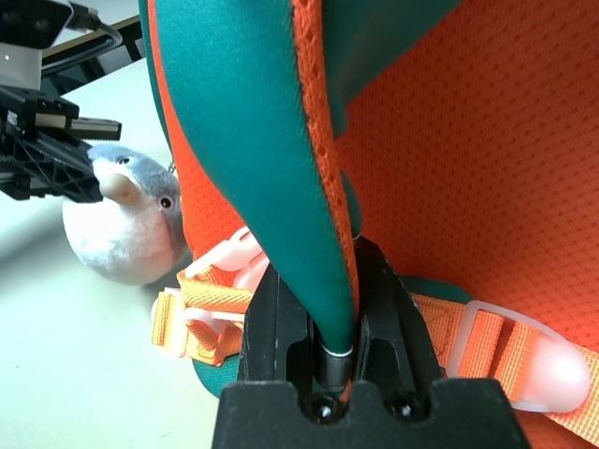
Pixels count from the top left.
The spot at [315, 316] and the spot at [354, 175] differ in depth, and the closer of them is the spot at [315, 316].
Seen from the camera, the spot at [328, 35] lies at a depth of 6.0 cm.
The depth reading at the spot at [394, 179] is 13.6 cm.
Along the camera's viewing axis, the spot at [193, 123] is 6.4 cm out.
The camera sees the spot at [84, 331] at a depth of 26.9 cm.
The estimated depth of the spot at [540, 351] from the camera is 11.4 cm.
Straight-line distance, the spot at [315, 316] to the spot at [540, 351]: 8.1 cm.
